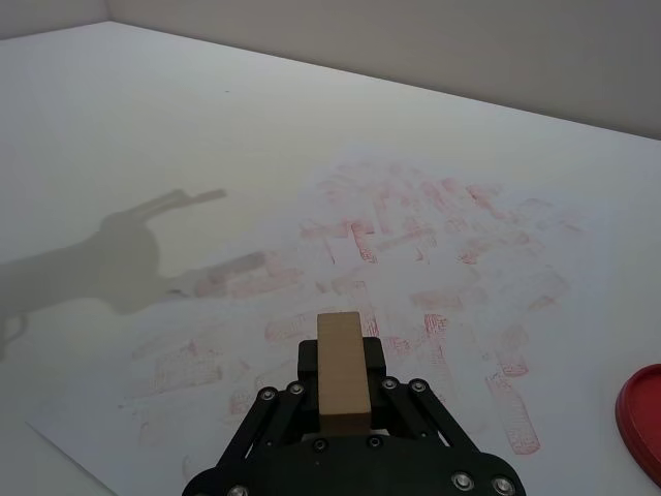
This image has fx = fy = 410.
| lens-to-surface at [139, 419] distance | 6.5in |
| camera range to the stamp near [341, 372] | 5.8in |
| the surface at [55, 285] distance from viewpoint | 8.7in |
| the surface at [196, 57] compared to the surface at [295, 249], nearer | The surface at [295, 249] |
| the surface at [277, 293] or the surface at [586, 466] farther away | The surface at [277, 293] |
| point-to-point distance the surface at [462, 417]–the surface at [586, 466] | 1.9in |
